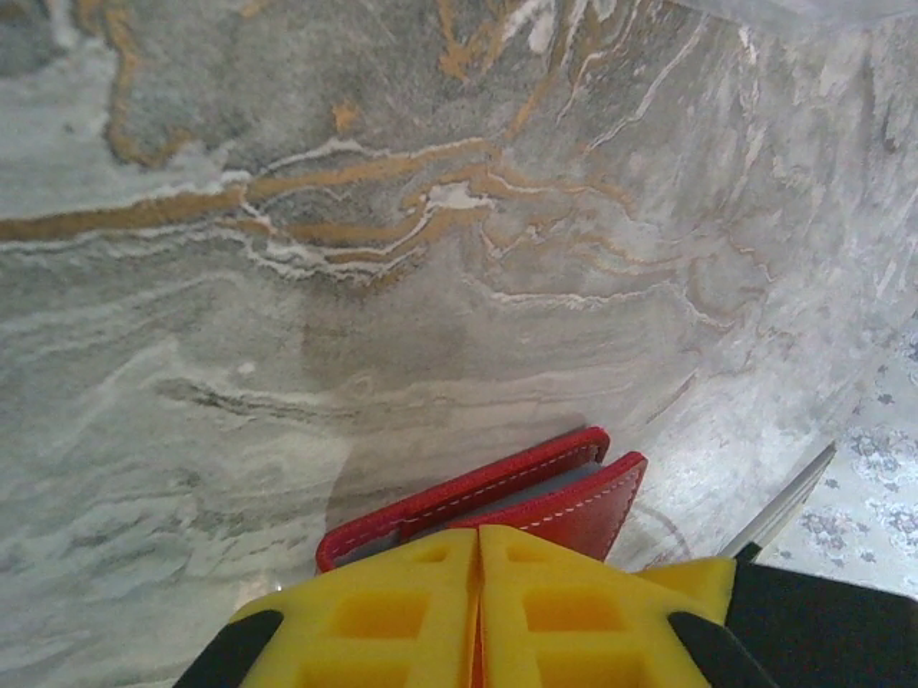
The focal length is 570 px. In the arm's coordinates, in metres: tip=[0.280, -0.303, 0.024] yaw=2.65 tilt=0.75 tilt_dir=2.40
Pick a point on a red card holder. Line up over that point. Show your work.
Red card holder: pixel (552, 490)
Spot straight below the gripper: (436, 520)
Offset right in the image ≈ 0.027 m
Offset up in the image ≈ -0.010 m (measured parallel to the ground, though from here the point appears above the landing spot)
Image right, in the arm's axes = (cos(yaw), sin(yaw)) = (cos(2.65), sin(2.65)) = (-0.882, 0.472)
Image up, in the arm's axes = (-sin(yaw), cos(yaw)) = (-0.472, -0.882)
Move = offset right · image right + offset up · image up = 0.027 · (-0.882, 0.472) + (-0.010) · (-0.472, -0.882) = (-0.019, 0.022) m
Goal = tip + move = (0.280, -0.303) + (-0.019, 0.022) = (0.261, -0.281) m
Length of the move = √((-0.019)² + 0.022²) = 0.029 m
Lined up before the move (within 0.02 m)? 0.029 ≥ 0.02, so no
